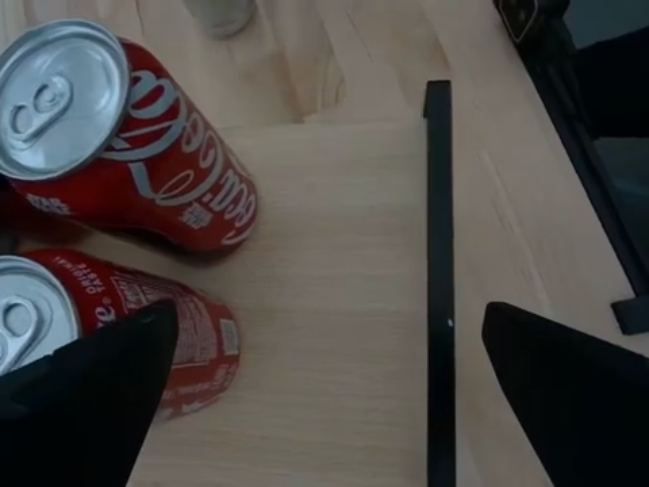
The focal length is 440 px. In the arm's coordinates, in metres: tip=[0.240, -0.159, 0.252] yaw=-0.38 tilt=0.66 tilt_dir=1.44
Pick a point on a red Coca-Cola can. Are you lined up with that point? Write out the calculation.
Red Coca-Cola can: at (95, 134)
Going straight down, the gripper lands at: (358, 350)
Gap right in the image ≈ -0.066 m
Gap up in the image ≈ 0.054 m
Image right, in the arm's axes = (cos(yaw), sin(yaw)) = (cos(-0.38), sin(-0.38)) = (0.929, -0.371)
Image up, in the arm's axes = (-sin(yaw), cos(yaw)) = (0.371, 0.929)
Move = gap right * image right + gap up * image up = -0.066 * (0.929, -0.371) + 0.054 * (0.371, 0.929) = (-0.041, 0.075) m
New position = tip + move = (0.240, -0.159) + (-0.041, 0.075) = (0.199, -0.084) m
Distance to move = sqrt((-0.041)^2 + 0.075^2) = 0.085 m
Lined up (within 0.02 m)? 0.085 >= 0.02, so no
